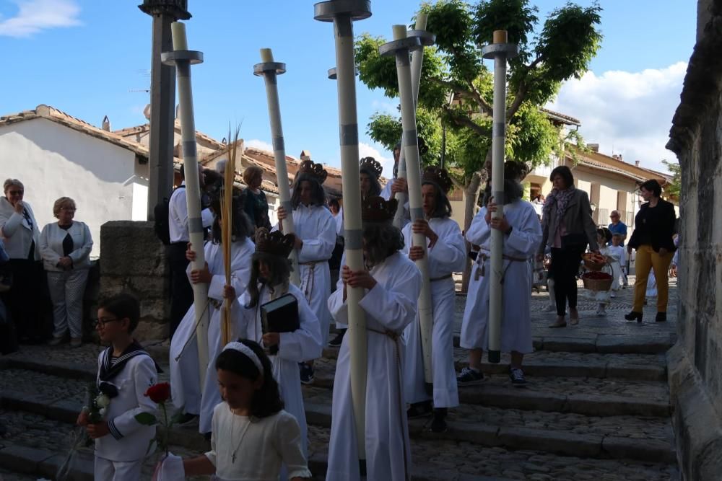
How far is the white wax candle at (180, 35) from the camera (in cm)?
533.6
